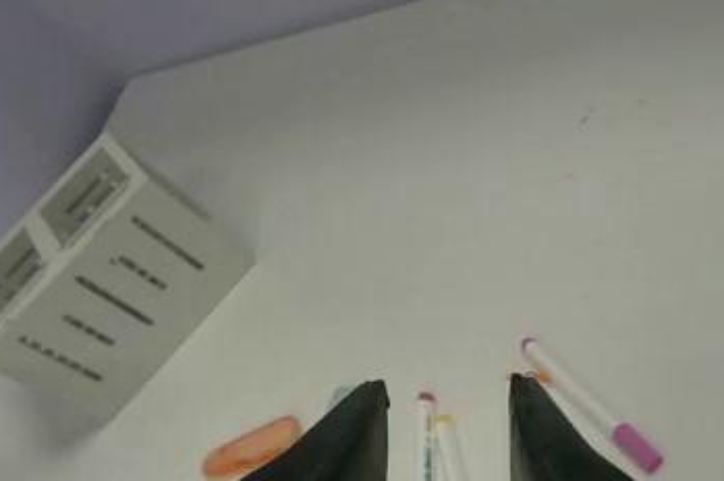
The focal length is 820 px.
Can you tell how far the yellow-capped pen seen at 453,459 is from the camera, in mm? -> About 516 mm.
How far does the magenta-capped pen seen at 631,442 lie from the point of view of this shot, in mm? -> About 457 mm.
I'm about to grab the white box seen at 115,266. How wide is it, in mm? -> About 192 mm.
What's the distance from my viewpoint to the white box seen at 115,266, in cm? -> About 63.8 cm.
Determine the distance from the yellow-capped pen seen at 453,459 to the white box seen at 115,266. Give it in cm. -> About 31.9 cm.
